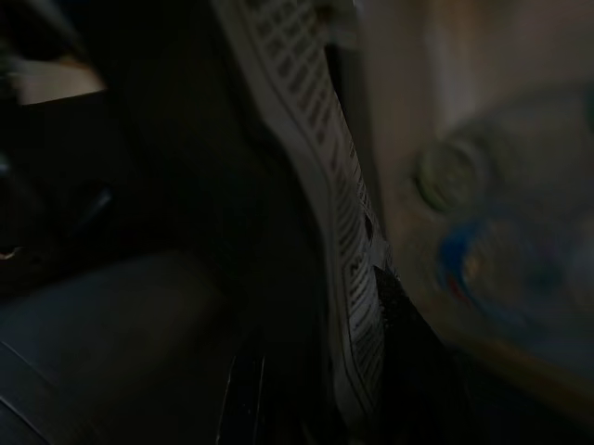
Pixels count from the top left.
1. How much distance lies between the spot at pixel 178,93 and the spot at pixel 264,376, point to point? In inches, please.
about 1.9 inches
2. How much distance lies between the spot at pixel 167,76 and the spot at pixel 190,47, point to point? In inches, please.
about 0.2 inches
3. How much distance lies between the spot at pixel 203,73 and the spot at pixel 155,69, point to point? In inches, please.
about 0.3 inches
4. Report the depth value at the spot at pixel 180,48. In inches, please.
about 2.0 inches
